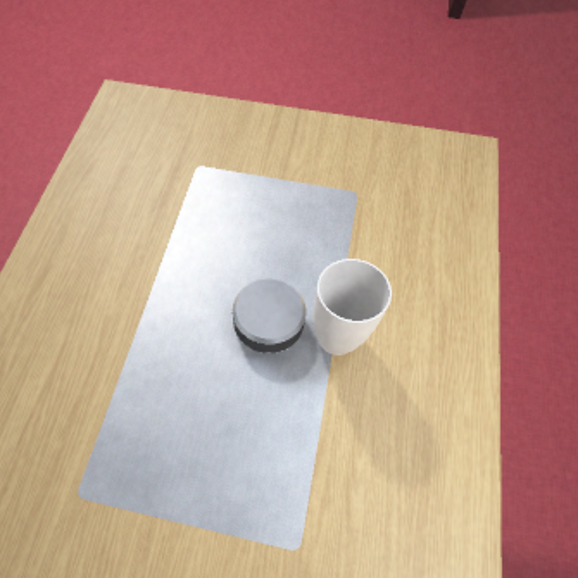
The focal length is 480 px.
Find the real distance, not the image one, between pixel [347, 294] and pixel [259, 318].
About 103 millimetres
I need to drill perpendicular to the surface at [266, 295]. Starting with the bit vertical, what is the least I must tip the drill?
About 0 deg
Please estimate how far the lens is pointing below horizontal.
About 59 deg
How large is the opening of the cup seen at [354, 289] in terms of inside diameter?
About 69 millimetres
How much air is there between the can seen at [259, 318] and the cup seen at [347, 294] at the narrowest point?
About 10 millimetres
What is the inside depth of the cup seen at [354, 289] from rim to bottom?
About 107 millimetres
